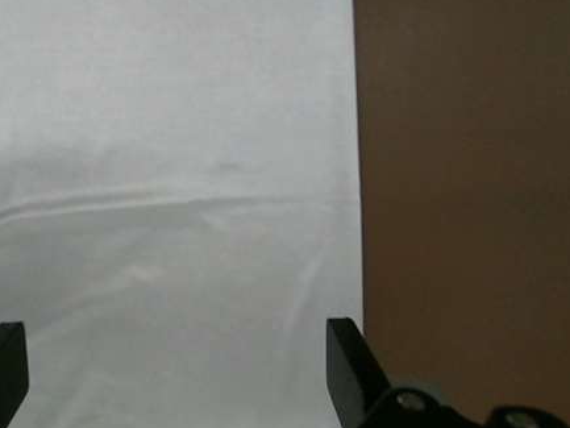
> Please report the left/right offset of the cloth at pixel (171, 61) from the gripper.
Left 2.9 centimetres
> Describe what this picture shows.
A wrinkled white sheet of cloth-like material lies beside a plain brown surface, with the black fingers of a gripper visible along the bottom edge.
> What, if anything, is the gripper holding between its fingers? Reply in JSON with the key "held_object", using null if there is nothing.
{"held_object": null}
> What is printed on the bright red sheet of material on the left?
It's white, with no visible print.
